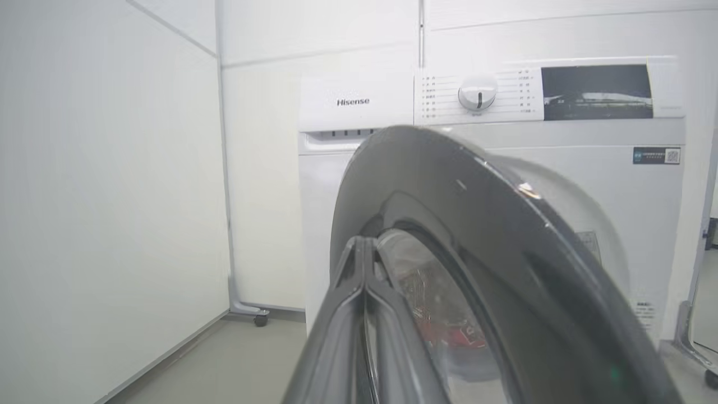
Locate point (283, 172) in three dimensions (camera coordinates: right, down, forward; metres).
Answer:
(-0.281, -0.091, 1.045)

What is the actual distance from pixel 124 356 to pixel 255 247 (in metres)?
0.52

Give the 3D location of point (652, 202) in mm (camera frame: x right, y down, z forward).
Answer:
(402, 8, 350)

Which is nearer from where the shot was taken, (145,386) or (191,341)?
(145,386)

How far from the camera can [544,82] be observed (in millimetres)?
368

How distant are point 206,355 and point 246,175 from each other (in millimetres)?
669

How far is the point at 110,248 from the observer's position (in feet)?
2.42

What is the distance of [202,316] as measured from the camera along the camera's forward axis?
1067 millimetres

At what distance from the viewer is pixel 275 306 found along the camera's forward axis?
115.2 centimetres

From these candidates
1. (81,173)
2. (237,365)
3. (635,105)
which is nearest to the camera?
(635,105)

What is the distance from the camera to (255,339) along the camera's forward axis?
41.41 inches

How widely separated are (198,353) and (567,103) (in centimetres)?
125.4

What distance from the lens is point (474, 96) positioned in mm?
374

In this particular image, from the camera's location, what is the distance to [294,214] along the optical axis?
3.516 ft

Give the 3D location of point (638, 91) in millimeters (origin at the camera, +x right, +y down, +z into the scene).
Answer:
(381, -142, 346)

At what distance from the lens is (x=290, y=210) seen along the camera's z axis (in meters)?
1.07

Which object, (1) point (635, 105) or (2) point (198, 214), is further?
(2) point (198, 214)

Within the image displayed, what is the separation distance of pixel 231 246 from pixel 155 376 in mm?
491

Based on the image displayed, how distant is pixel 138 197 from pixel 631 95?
44.64 inches

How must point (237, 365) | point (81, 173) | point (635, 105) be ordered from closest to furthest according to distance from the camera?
point (635, 105) < point (81, 173) < point (237, 365)

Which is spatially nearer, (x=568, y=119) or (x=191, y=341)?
(x=568, y=119)

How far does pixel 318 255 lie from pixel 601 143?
1.452 ft

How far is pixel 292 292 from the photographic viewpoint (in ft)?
3.69
